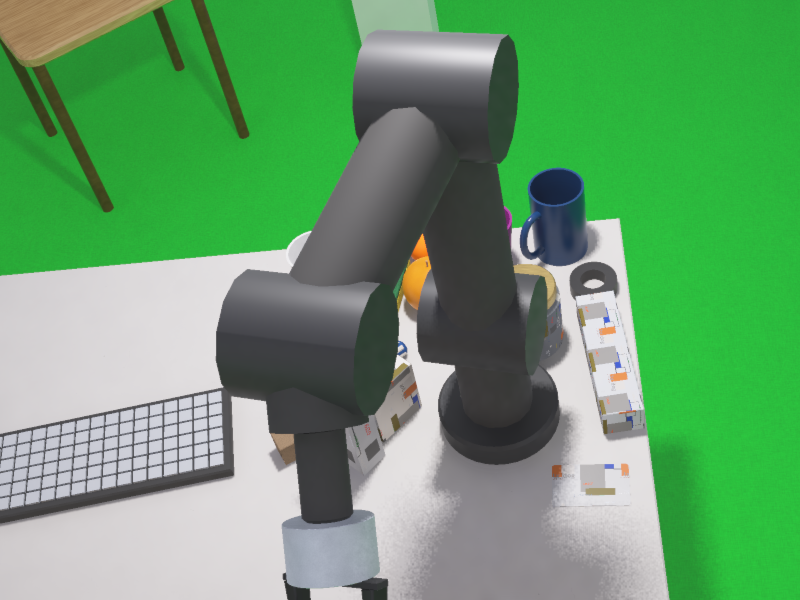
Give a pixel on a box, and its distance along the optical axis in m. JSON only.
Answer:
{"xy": [609, 363], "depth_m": 1.348}

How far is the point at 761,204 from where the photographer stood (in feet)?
7.951

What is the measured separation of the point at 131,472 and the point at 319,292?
0.592m

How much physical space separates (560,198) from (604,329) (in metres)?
0.217

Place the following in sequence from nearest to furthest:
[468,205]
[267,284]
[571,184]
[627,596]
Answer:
[267,284] < [468,205] < [627,596] < [571,184]

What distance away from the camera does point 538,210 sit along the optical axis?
57.14 inches

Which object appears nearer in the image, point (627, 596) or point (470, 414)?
point (627, 596)

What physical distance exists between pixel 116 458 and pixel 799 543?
45.14 inches

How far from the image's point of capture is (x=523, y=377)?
1279mm

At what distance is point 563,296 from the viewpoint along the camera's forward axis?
1.479 meters

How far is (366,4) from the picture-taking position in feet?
8.662

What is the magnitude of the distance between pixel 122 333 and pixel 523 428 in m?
0.585

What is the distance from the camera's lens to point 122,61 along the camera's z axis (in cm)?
316.8

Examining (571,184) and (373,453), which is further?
(571,184)

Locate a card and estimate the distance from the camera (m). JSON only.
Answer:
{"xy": [590, 485], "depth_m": 1.288}

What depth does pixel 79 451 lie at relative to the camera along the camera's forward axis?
1.420 meters

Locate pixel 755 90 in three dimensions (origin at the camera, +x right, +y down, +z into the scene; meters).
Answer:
(0.822, -0.485, 2.662)

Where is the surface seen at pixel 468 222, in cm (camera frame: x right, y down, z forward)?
(6.3, -7.1, 106.0)

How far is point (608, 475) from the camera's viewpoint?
129.3cm
